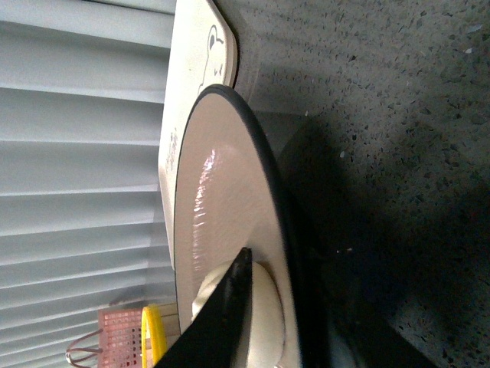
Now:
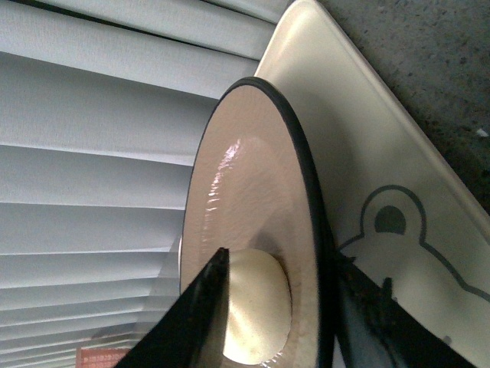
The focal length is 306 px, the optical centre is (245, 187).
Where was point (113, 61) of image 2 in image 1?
[92, 18]
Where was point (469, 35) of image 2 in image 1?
out of view
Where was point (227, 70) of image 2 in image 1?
[160, 17]
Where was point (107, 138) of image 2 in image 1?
[95, 76]
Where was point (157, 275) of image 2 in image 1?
[152, 220]
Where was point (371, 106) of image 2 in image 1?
out of view
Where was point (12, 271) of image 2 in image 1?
[38, 216]
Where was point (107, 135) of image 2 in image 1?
[95, 74]
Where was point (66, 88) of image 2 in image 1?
[66, 45]
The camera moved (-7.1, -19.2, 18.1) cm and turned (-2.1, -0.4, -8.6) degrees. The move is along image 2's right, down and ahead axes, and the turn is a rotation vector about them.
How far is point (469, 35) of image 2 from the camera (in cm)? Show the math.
Match in image 1: out of view, so can't triangulate
Depth by eye ~ 11.1 cm
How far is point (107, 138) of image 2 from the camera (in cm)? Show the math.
Match in image 1: (95, 76)
Lens distortion: small
Without the rotation = (95, 76) rotated by (2.1, 0.4, 8.6) degrees = (115, 42)
Disparity in y = 42 - 138 = -96 px
Pixels from centre = 42 - 187 = -145 px
Depth = (focal length * move down - pixels from centre * move ahead) / disparity = (306 * (-19.2) - (-145) * 18.1) / (-96) = (-5875.2 - (-2624.5)) / (-96) = -3250.7 / (-96) = 33.9 cm
